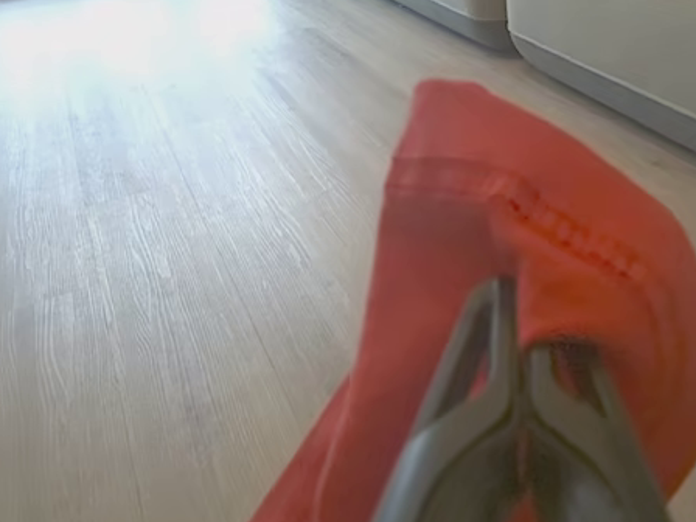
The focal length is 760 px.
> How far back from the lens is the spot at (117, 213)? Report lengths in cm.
~154.5 centimetres
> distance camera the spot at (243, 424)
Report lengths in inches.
~39.3 inches
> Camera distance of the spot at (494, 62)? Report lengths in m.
~1.887 metres
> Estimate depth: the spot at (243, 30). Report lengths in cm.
~248.3 centimetres
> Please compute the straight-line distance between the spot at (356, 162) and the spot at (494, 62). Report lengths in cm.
~56.6 centimetres
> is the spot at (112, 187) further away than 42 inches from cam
Yes
